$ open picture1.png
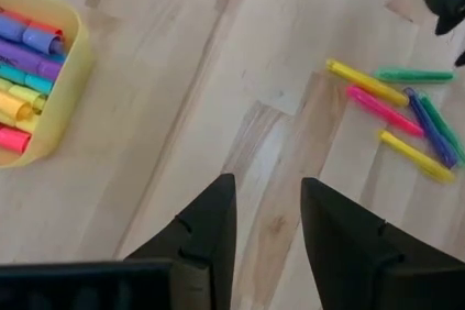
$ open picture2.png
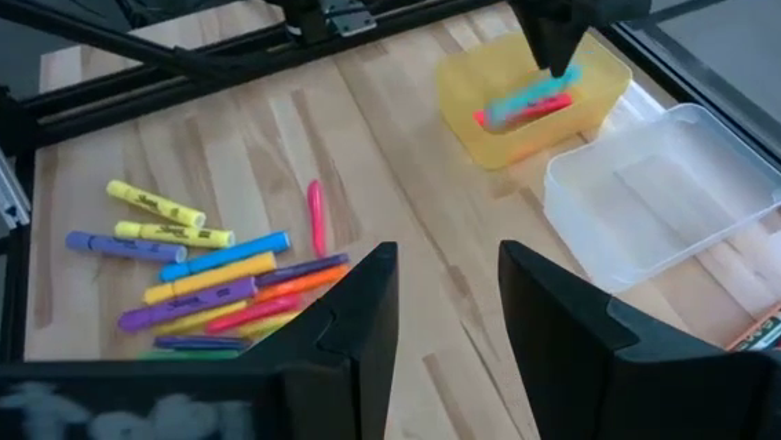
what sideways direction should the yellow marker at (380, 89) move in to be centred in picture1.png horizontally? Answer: Left
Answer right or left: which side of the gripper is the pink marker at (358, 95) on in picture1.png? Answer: Right
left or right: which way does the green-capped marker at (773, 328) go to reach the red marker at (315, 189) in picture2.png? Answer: Left
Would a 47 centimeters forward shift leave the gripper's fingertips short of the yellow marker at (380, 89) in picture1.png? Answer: No
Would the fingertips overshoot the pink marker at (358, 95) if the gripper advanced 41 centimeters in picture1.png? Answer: Yes
